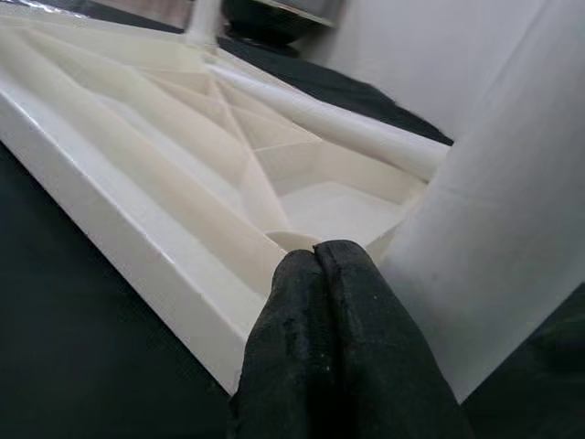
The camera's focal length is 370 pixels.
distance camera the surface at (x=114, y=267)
roughly 6.8 inches

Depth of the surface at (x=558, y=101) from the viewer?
roughly 2.8 inches

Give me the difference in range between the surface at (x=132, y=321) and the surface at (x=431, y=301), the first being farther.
roughly 2.9 inches

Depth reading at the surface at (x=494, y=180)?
roughly 3.0 inches

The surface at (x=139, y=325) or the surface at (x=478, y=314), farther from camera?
the surface at (x=139, y=325)

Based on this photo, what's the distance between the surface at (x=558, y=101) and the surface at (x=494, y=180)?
roughly 0.7 inches

